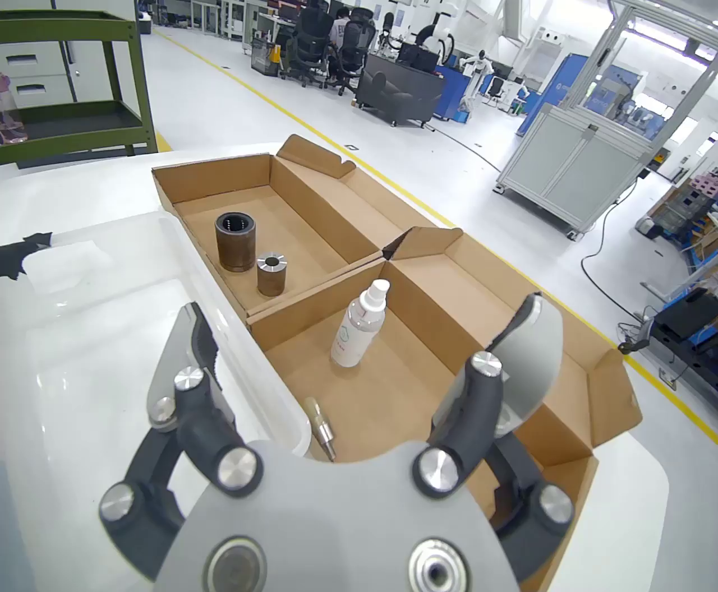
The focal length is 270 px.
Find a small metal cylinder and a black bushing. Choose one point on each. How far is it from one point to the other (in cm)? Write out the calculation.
Small metal cylinder: at (272, 275), depth: about 34.7 cm
Black bushing: at (235, 242), depth: about 35.2 cm
Offset across the image: about 6.6 cm
Depth offset = 35.2 - 34.7 = 0.5 cm
Total distance = sqrt(offset across the image^2 + depth offset^2) = sqrt(6.6^2 + 0.5^2) = 6.6 cm
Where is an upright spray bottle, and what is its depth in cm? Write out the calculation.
Pixel: (359, 331)
Opposite edges: (345, 314), (378, 331)
Size in the image = sqrt((378 - 345)^2 + (331 - 314)^2) = 37 px
Actual size: about 3.9 cm
Distance = focal length * actual size / size in the image = 270 * 3.9 / 37 = 28.5 cm
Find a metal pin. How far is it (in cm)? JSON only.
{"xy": [321, 428], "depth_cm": 26.9}
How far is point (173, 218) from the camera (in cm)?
30.3
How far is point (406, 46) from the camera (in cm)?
285.5
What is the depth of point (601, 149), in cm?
177.3
